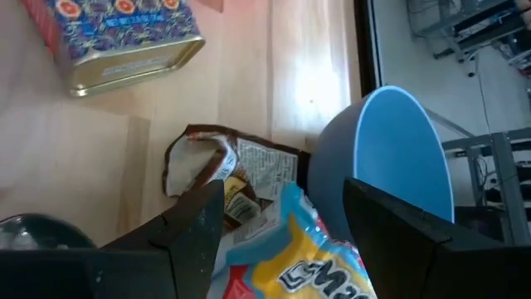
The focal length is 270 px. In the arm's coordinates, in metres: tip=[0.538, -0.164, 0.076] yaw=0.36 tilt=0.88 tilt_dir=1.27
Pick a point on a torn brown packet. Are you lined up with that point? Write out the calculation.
Torn brown packet: at (214, 153)
Going straight down, the gripper lands at: (287, 194)
Offset right in the image ≈ -0.013 m
Offset up in the image ≈ 0.024 m
Image right, in the arm's axes = (cos(yaw), sin(yaw)) = (cos(0.36), sin(0.36)) = (0.936, 0.352)
Image up, in the arm's axes = (-sin(yaw), cos(yaw)) = (-0.352, 0.936)
Move = offset right · image right + offset up · image up = -0.013 · (0.936, 0.352) + 0.024 · (-0.352, 0.936) = (-0.021, 0.018) m
New position = tip + move = (0.538, -0.164) + (-0.021, 0.018) = (0.517, -0.146) m
Distance to move = √((-0.021)² + 0.018²) = 0.028 m
Lined up (within 0.02 m)? 0.028 ≥ 0.02, so no
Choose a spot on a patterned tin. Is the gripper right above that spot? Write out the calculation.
Patterned tin: at (119, 41)
Going straight down, the gripper lands at: (287, 194)
Offset right in the image ≈ -0.067 m
Offset up in the image ≈ 0.061 m
Image right, in the arm's axes = (cos(yaw), sin(yaw)) = (cos(0.36), sin(0.36)) = (0.936, 0.352)
Image up, in the arm's axes = (-sin(yaw), cos(yaw)) = (-0.352, 0.936)
Move = offset right · image right + offset up · image up = -0.067 · (0.936, 0.352) + 0.061 · (-0.352, 0.936) = (-0.084, 0.034) m
New position = tip + move = (0.538, -0.164) + (-0.084, 0.034) = (0.454, -0.130) m
Distance to move = √((-0.084)² + 0.034²) = 0.091 m
Lined up (within 0.02 m)? 0.091 ≥ 0.02, so no
